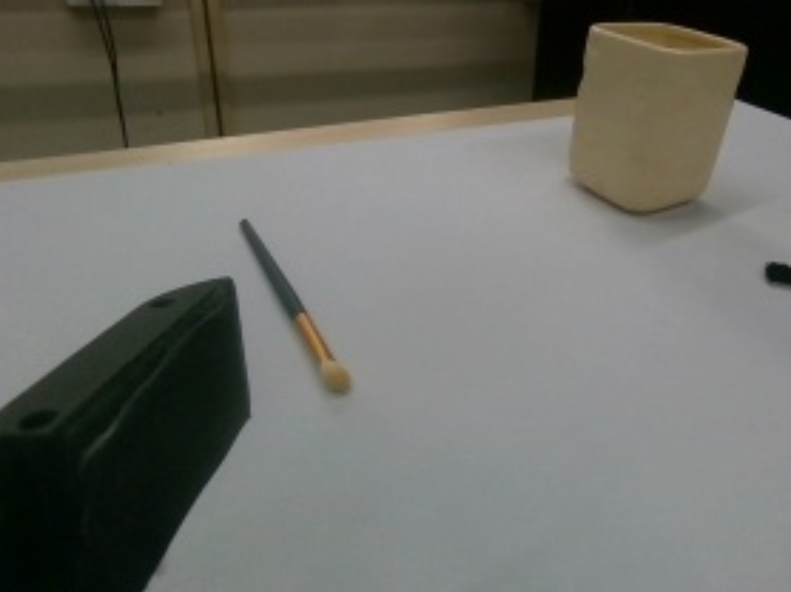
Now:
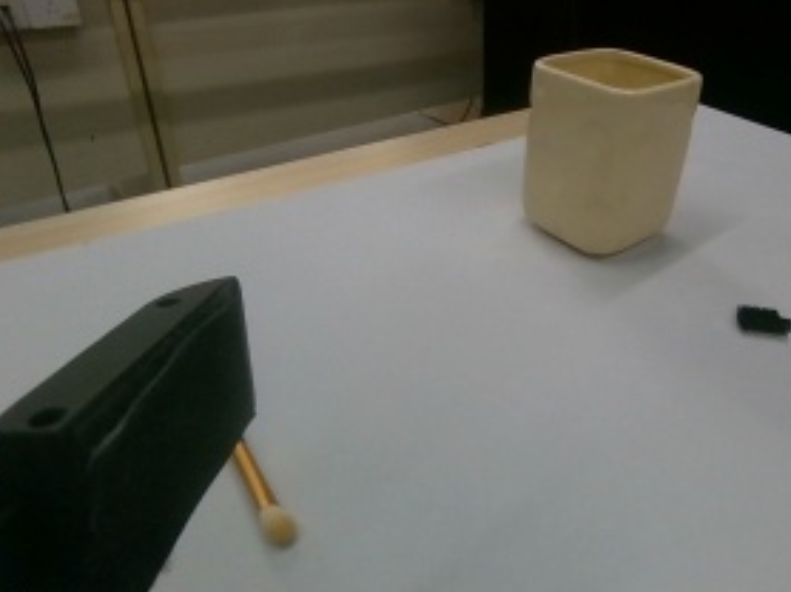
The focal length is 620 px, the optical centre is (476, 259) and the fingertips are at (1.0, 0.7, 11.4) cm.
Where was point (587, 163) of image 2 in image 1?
[634, 119]
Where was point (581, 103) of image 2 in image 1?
[633, 63]
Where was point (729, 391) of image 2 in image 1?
[754, 328]
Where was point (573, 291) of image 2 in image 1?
[612, 242]
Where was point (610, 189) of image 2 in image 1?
[653, 145]
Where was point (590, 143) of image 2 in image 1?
[639, 99]
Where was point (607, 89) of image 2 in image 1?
[658, 49]
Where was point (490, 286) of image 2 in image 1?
[533, 228]
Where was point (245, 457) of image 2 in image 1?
[305, 321]
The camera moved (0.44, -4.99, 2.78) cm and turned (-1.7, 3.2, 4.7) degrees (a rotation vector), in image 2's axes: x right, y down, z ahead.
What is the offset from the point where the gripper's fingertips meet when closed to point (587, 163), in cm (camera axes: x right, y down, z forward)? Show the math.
Match in image 1: (634, 119)
Lens distortion: small
With the camera's turn undone = (634, 119) rotated by (1.7, -3.2, -4.7) degrees = (586, 90)
Parallax in y = 90 − 163 = -73 px
Pixels from centre = 90 − 259 = -169 px
Depth = (focal length × move down − pixels from centre × move ahead) / parallax = (620 × (-4.99) − (-169) × 2.78) / (-73) = (-3093.8 − (-469.82)) / (-73) = -2623.98 / (-73) = 35.9 cm
Right of the camera = (x − centre x) × depth / focal length = (587 − 476) × 35.9 / 620 = 6.4 cm
Down from the camera = (y − centre y) × depth / focal length = (163 − 259) × 35.9 / 620 = -5.6 cm
From the fingertips = (right, down, depth) − fingertips = (6.4, -5.6, 35.9) − (1.0, 0.7, 11.4) = (5.4, -6.3, 24.5) cm
Is that point where the fingertips would close? no
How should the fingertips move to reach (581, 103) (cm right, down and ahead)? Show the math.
Match in image 1: (633, 63)
Lens distortion: small
With the camera's turn undone = (633, 63) rotated by (1.7, -3.2, -4.7) degrees = (581, 34)
Parallax in y = 34 − 103 = -69 px
Pixels from centre = 34 − 259 = -225 px
Depth = (focal length × move down − pixels from centre × move ahead) / parallax = (620 × (-4.99) − (-225) × 2.78) / (-69) = (-3093.8 − (-625.5)) / (-69) = -2468.3 / (-69) = 35.8 cm
Right of the camera = (x − centre x) × depth / focal length = (581 − 476) × 35.8 / 620 = 6.1 cm
Down from the camera = (y − centre y) × depth / focal length = (103 − 259) × 35.8 / 620 = -9.0 cm
From the fingertips = (right, down, depth) − fingertips = (6.1, -9.0, 35.8) − (1.0, 0.7, 11.4) = (5.1, -9.7, 24.4) cm
Is that point where the fingertips would close? no
